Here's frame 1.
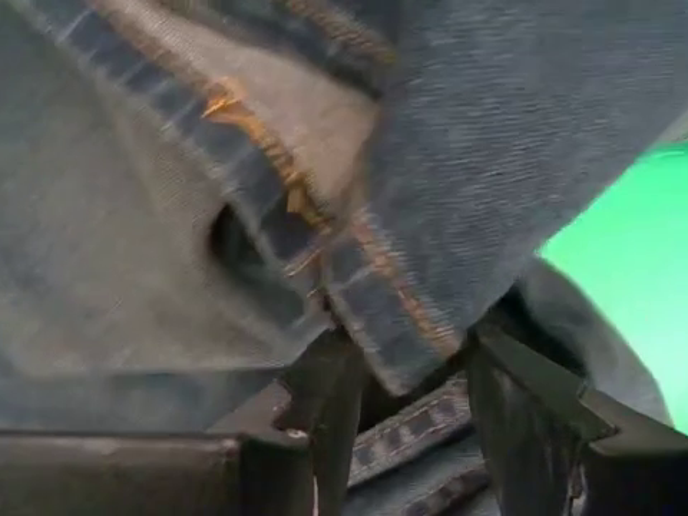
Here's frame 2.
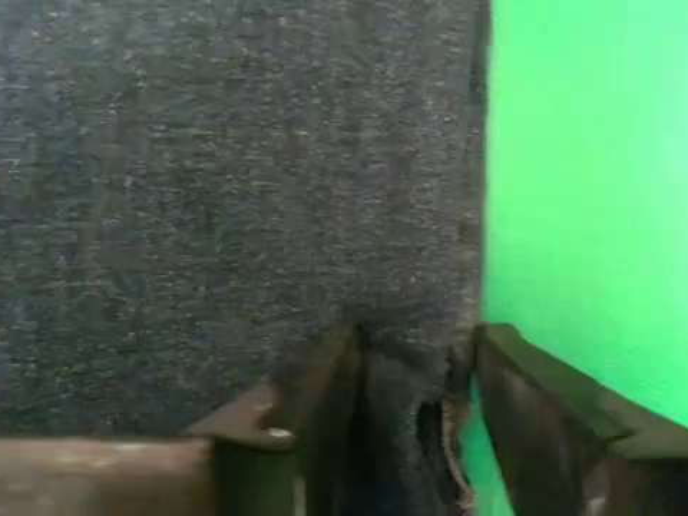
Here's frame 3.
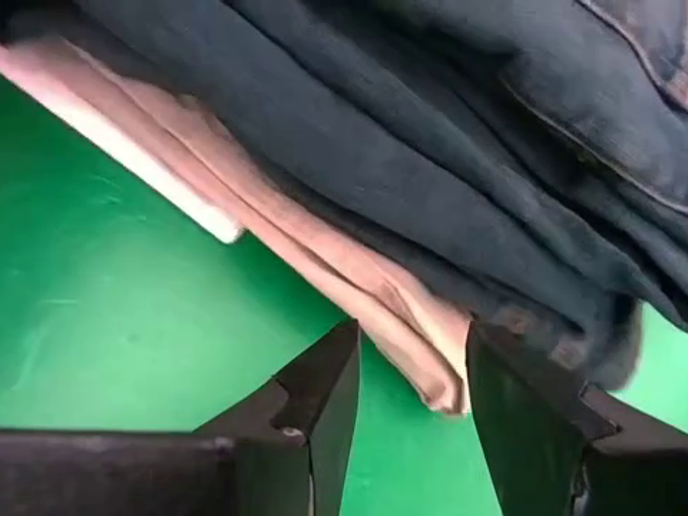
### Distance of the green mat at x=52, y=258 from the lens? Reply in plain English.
It's roughly 18.9 cm from the lens.

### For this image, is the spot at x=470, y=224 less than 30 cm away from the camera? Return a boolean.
true

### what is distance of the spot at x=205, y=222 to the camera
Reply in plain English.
About 21.5 cm from the camera.

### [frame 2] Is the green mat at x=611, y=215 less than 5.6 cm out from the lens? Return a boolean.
false

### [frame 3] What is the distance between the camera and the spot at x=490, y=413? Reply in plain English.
Roughly 8.6 cm.

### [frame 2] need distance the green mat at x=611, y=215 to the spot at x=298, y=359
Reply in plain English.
Roughly 7.9 cm in a straight line.

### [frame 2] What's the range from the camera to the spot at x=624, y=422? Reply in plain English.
The camera is 5.9 cm from the spot at x=624, y=422.

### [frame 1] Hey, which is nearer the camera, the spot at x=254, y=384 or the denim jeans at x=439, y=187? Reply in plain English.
That's the denim jeans at x=439, y=187.

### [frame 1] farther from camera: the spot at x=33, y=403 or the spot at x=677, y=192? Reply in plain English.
Probably the spot at x=677, y=192.

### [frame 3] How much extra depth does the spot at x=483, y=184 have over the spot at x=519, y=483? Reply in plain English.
Roughly 9.7 cm.

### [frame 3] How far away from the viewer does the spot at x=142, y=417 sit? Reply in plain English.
I'd say 17.6 cm.

